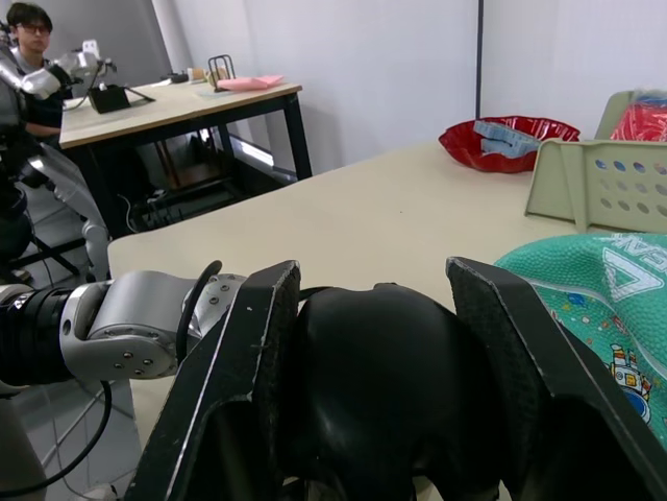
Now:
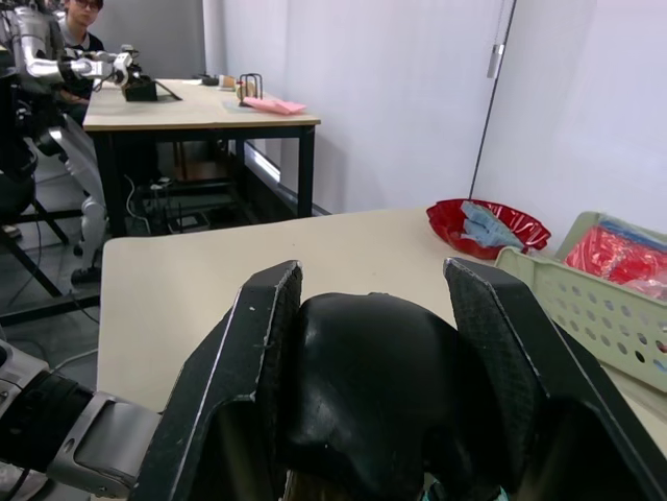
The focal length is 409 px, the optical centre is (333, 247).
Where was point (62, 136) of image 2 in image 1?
[43, 164]
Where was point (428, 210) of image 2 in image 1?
[440, 138]
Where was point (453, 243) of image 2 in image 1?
[478, 164]
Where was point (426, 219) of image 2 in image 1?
[441, 147]
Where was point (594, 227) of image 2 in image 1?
[630, 105]
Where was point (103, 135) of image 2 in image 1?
[83, 149]
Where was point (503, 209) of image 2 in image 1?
[519, 120]
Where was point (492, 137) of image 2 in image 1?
[488, 50]
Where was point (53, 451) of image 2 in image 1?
moved
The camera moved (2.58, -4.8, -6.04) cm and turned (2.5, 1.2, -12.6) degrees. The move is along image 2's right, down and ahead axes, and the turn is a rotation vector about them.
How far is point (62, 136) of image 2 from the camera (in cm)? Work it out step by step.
In image 1: (43, 164)
Lens distortion: small
Corrected for the turn = (43, 164) rotated by (-2.5, -1.2, 12.6) degrees = (57, 119)
Disparity in y = 119 − 136 = -17 px
Pixels from centre = 119 − 247 = -128 px
Depth = (focal length × move down − pixels from centre × move ahead) / disparity = (409 × (-4.8) − (-128) × (-6.04)) / (-17) = (-1963.2 − 773.12) / (-17) = -2736.32 / (-17) = 161.0 cm
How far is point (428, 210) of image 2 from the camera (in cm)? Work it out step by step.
In image 1: (440, 138)
Lens distortion: small
Corrected for the turn = (440, 138) rotated by (-2.5, -1.2, 12.6) degrees = (449, 182)
Disparity in y = 182 − 210 = -28 px
Pixels from centre = 182 − 247 = -65 px
Depth = (focal length × move down − pixels from centre × move ahead) / disparity = (409 × (-4.8) − (-65) × (-6.04)) / (-28) = (-1963.2 − 392.6) / (-28) = -2355.8 / (-28) = 84.1 cm
